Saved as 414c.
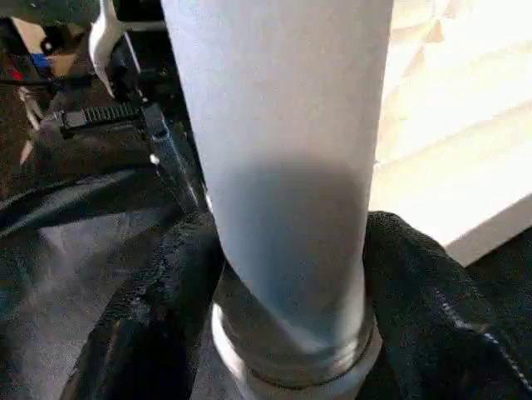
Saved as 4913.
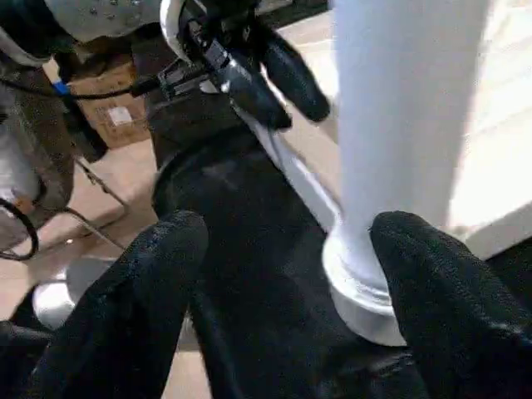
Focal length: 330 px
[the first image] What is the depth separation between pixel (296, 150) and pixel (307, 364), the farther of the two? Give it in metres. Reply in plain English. The front-to-back separation from pixel (296, 150) back to pixel (307, 364) is 0.030 m.
